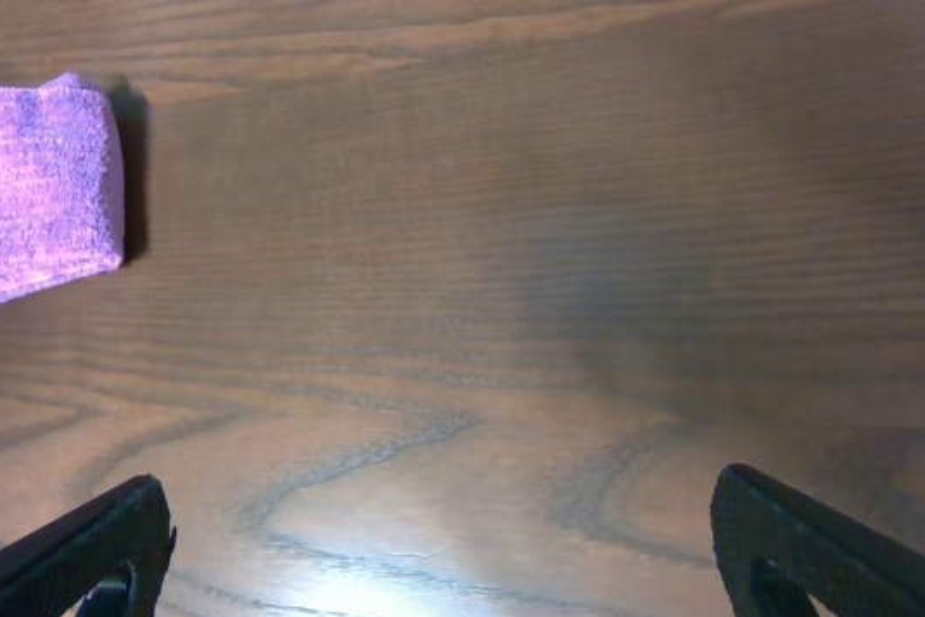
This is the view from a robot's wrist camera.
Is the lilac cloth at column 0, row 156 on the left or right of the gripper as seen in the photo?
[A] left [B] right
A

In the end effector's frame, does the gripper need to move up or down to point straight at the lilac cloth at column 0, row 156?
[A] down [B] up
B

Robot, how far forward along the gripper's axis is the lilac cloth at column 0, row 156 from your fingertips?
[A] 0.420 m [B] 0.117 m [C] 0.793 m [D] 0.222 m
D

